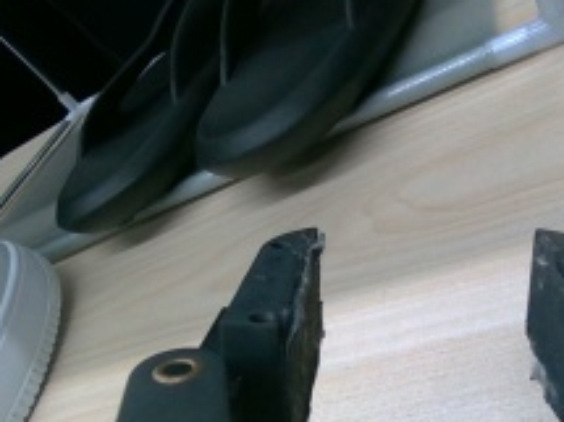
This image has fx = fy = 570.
- Could you estimate how far the slippers near x=255, y=66 is from the camera, in mm?
= 286
- Any idea how far the spot at x=271, y=344 is from the slippers near x=255, y=66, in mm?
= 230
- If you stretched a string from the spot at x=350, y=38 straight to the spot at x=179, y=195, how long would it be, in mm?
= 124
- What's the distance from my viewpoint to the spot at x=305, y=184, in mm?
= 254
- Figure out the depth difference between the spot at x=350, y=38 and the closer spot at x=449, y=344
[mm]
= 96
- Q: distance between the spot at x=158, y=226 and the spot at x=80, y=148, in mm?
= 85
- Range to the spot at x=271, y=344, in mm?
= 73
- Looking at this photo, is the spot at x=179, y=195 farther from the camera than the spot at x=80, y=148? Return a boolean.
= False
